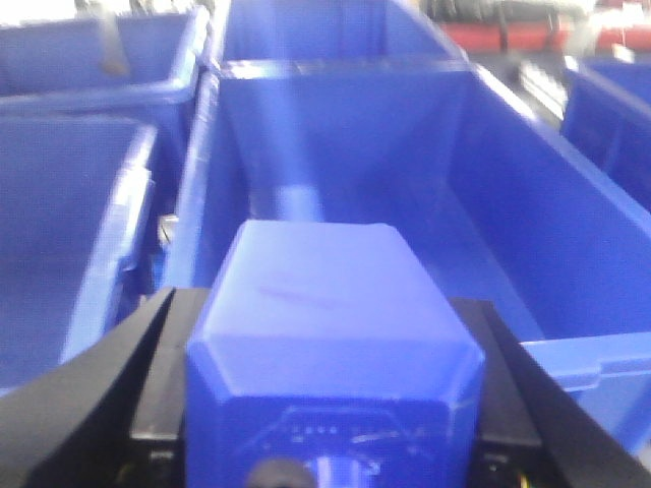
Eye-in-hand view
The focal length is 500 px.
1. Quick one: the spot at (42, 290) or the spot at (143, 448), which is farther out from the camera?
spot at (42, 290)
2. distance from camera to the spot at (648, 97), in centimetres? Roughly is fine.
70
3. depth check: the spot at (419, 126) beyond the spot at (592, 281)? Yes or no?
Yes.
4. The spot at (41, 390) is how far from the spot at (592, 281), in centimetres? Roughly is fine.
44
